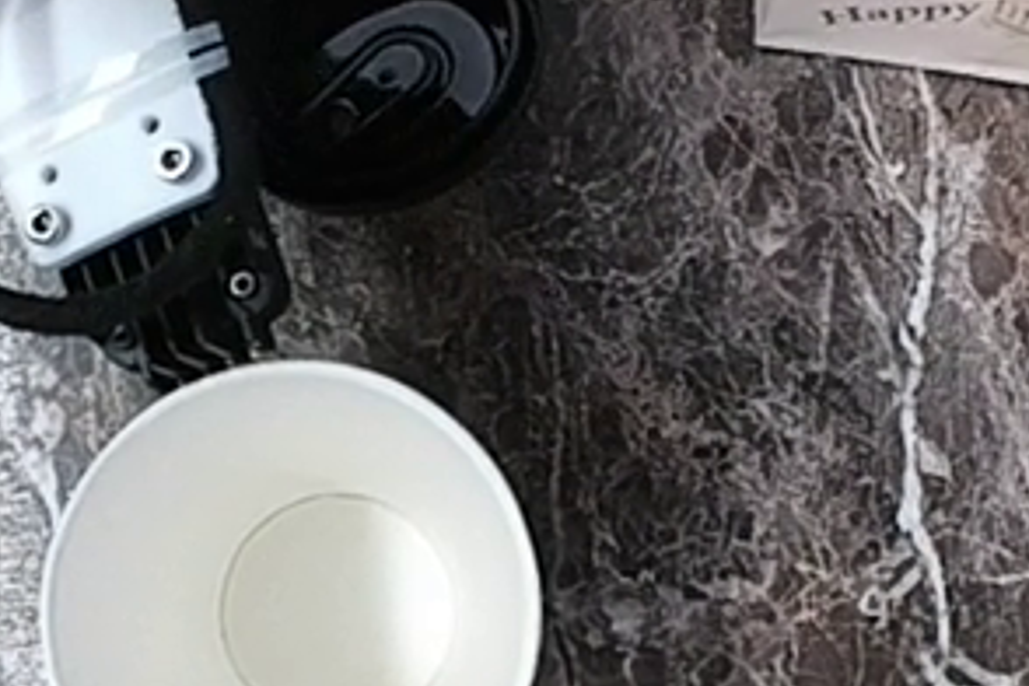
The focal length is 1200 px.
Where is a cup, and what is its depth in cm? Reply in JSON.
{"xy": [292, 565], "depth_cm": 31.0}
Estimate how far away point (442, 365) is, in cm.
31.7
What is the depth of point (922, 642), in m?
0.299
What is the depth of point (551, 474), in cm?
31.1
